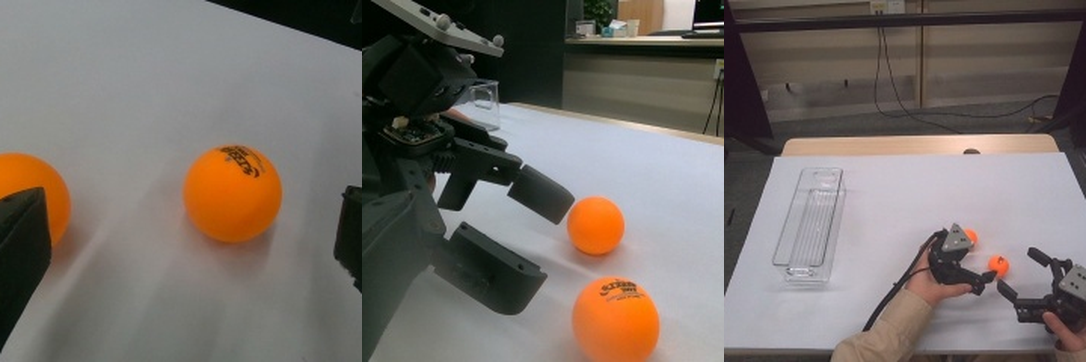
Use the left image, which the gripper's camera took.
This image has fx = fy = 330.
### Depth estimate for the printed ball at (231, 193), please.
11.9 centimetres

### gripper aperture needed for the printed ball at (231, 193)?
3.7 centimetres

